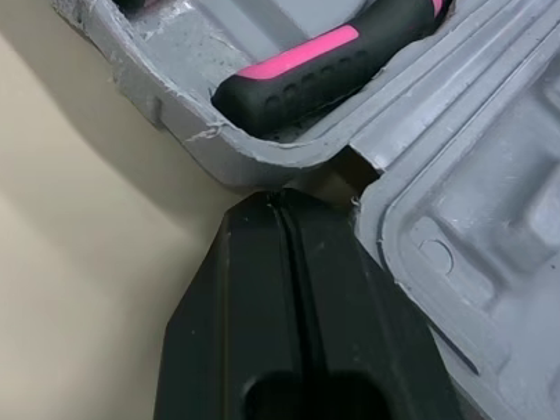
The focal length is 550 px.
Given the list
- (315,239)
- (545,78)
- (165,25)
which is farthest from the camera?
(545,78)

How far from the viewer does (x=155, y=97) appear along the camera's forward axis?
0.297 ft

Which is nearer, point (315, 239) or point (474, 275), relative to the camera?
point (315, 239)

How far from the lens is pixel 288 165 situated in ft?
0.277

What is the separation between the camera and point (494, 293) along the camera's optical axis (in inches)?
4.07

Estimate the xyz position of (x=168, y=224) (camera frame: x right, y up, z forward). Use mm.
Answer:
(-20, -3, 97)

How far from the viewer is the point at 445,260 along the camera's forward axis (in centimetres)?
9.9

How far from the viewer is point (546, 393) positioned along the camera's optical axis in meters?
0.099

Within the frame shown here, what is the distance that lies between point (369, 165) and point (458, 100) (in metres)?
0.026

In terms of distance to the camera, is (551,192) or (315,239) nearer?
(315,239)

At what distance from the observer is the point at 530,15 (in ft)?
0.392

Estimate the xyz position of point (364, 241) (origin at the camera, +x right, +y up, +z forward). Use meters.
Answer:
(0.013, -0.005, 0.085)

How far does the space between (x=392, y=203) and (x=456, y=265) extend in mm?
20

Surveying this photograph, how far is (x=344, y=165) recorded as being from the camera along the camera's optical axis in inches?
3.68

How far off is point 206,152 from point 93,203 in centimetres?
2.3

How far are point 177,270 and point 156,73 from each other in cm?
3.4

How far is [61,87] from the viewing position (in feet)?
0.330

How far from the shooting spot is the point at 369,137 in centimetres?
9.0

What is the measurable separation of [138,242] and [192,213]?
0.036 ft

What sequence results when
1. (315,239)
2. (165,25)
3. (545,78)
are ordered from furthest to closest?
(545,78) > (165,25) > (315,239)

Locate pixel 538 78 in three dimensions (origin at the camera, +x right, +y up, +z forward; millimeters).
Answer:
(57, 29, 122)

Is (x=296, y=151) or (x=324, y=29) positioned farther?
(x=324, y=29)

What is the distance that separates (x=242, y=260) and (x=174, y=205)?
0.101ft
